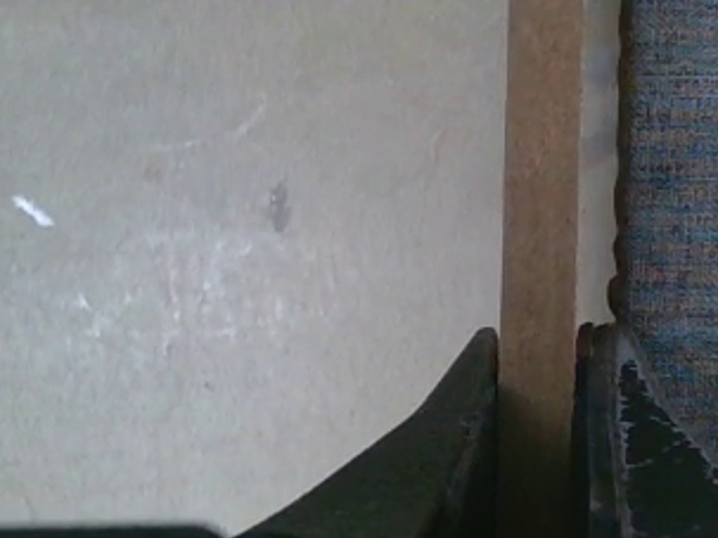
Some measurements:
Operator: Is the distance from the camera to point (648, 205) greater than the distance to point (204, 280)?
Robot: No
Operator: Point (617, 226) is how far from the camera?
Robot: 5.7 in
Operator: How far into the scene is point (368, 235), counting from the camera?
Robot: 9.2 in
Operator: What's the range from the camera to point (60, 86)?
Robot: 9.5 in
Operator: Camera-to-point (359, 95) range?
Robot: 9.1 in
Operator: Need depth of point (67, 387) from the camera.
Robot: 9.8 in
Operator: dist point (368, 235) to point (648, 205)?
Robot: 3.9 in
